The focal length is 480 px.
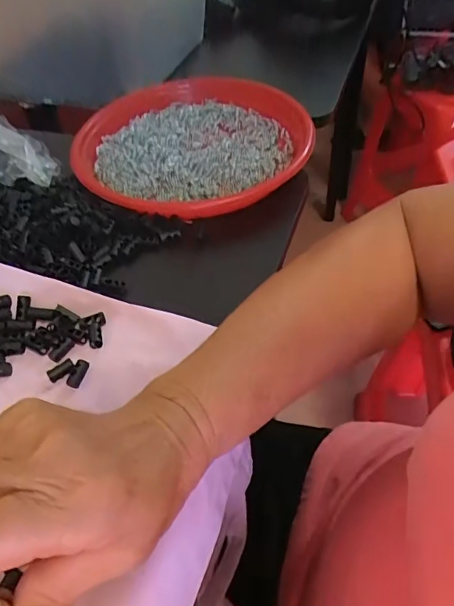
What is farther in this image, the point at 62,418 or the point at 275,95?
the point at 275,95

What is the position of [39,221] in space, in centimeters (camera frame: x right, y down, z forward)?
(-15.7, -6.8, 39.9)

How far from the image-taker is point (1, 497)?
17.4 cm

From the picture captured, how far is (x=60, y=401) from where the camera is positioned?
31.5cm

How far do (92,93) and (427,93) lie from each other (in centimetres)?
79.5

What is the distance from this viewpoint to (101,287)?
374 millimetres

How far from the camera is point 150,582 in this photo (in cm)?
23.9

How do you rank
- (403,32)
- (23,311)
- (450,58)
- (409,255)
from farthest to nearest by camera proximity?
1. (450,58)
2. (403,32)
3. (23,311)
4. (409,255)

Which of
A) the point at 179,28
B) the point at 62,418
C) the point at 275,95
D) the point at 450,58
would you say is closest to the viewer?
the point at 62,418

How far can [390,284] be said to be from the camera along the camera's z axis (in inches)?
12.05

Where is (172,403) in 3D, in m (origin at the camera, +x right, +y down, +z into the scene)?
(-0.029, 0.052, 0.248)

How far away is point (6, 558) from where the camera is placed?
16.6cm

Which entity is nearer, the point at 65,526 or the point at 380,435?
the point at 65,526

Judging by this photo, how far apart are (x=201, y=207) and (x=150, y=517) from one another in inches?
10.75

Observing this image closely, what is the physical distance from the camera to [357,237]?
1.044ft

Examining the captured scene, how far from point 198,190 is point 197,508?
0.924ft

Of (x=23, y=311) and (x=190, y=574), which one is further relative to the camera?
(x=23, y=311)

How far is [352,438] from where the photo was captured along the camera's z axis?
45.6 centimetres

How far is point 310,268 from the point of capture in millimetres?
308

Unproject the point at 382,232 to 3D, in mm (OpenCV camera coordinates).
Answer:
(102, -47, 314)

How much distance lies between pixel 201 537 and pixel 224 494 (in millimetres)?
33

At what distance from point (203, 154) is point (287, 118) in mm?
106

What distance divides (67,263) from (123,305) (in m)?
0.063
